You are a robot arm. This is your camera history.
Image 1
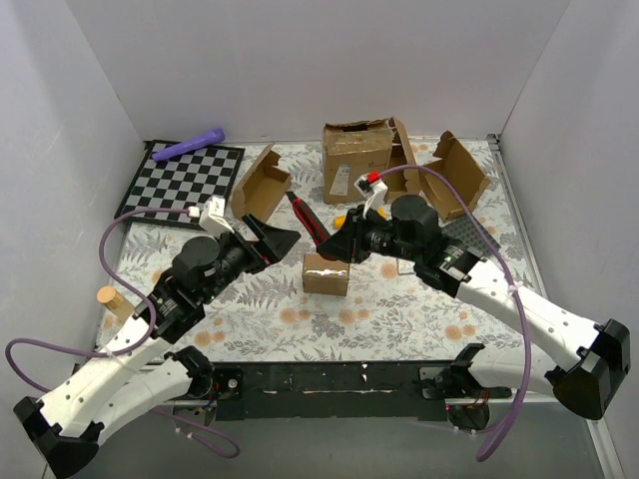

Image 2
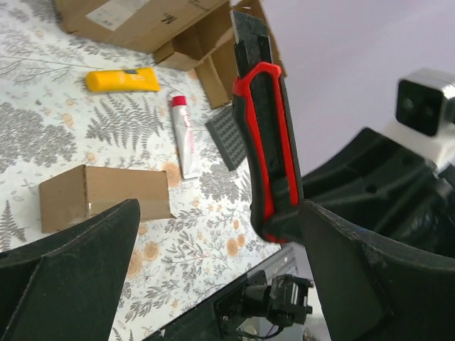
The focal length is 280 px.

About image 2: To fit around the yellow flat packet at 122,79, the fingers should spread 3.3 centimetres.
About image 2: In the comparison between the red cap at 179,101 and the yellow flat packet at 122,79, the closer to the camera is the yellow flat packet.
